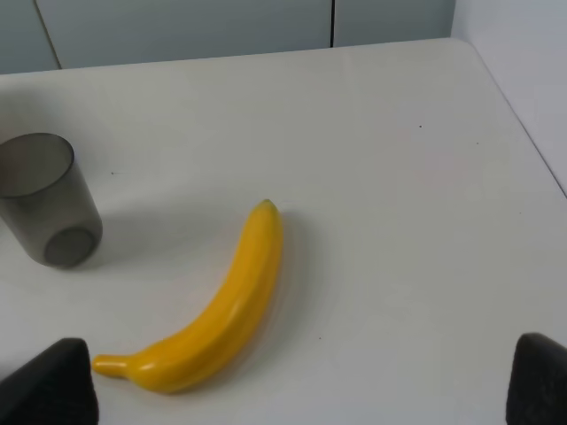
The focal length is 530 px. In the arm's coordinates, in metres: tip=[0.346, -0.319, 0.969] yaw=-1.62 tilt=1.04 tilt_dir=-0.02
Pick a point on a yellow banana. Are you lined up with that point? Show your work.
Yellow banana: pixel (221, 306)
Going straight down, the gripper lands: below the picture
Gap right in the picture ≈ -0.062 m
Gap up in the picture ≈ 0.134 m
Picture right, in the arm's axes = (cos(yaw), sin(yaw)) = (cos(-1.62), sin(-1.62)) = (-0.049, -0.999)
Picture up, in the arm's axes = (-sin(yaw), cos(yaw)) = (0.999, -0.049)
Move = gap right · picture right + gap up · picture up = -0.062 · (-0.049, -0.999) + 0.134 · (0.999, -0.049) = (0.137, 0.055) m
Target = tip + move = (0.346, -0.319) + (0.137, 0.055) = (0.483, -0.264) m
Distance to move = √(0.137² + 0.055²) = 0.148 m
Lined up (within 0.02 m)? 0.148 ≥ 0.02, so no
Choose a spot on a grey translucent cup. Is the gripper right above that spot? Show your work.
Grey translucent cup: pixel (45, 199)
Going straight down, the gripper lands: below the picture
Gap right in the picture ≈ -0.186 m
Gap up in the picture ≈ 0.201 m
Picture right, in the arm's axes = (cos(yaw), sin(yaw)) = (cos(-1.62), sin(-1.62)) = (-0.049, -0.999)
Picture up, in the arm's axes = (-sin(yaw), cos(yaw)) = (0.999, -0.049)
Move = gap right · picture right + gap up · picture up = -0.186 · (-0.049, -0.999) + 0.201 · (0.999, -0.049) = (0.210, 0.176) m
Target = tip + move = (0.346, -0.319) + (0.210, 0.176) = (0.556, -0.143) m
Distance to move = √(0.210² + 0.176²) = 0.274 m
Lined up (within 0.02 m)? 0.274 ≥ 0.02, so no
